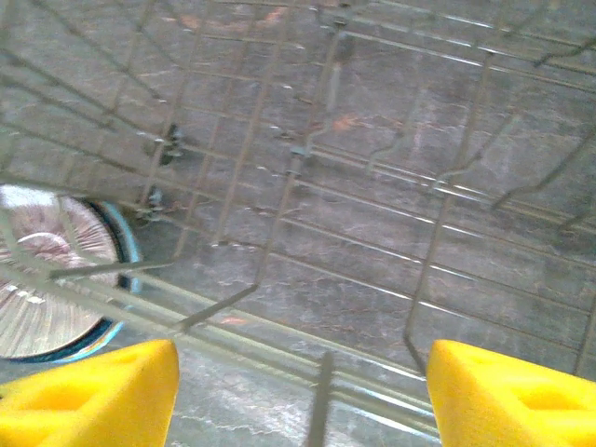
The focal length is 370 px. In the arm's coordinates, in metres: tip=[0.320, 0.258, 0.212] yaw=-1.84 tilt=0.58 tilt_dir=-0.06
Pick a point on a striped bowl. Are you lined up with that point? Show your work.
Striped bowl: pixel (47, 321)
Where the gripper would land: (336, 291)
Gap right in the picture ≈ -0.190 m
Gap up in the picture ≈ -0.015 m
Picture right, in the arm's axes = (cos(yaw), sin(yaw)) = (cos(-1.84), sin(-1.84)) = (-0.266, -0.964)
Picture up, in the arm's axes = (-sin(yaw), cos(yaw)) = (0.964, -0.266)
Move = gap right × picture right + gap up × picture up = -0.190 × (-0.266, -0.964) + (-0.015) × (0.964, -0.266) = (0.036, 0.187) m
Target = tip + move = (0.320, 0.258) + (0.036, 0.187) = (0.356, 0.445) m
Distance to move = √(0.036² + 0.187²) = 0.190 m
Lined up (within 0.02 m)? 0.190 ≥ 0.02, so no
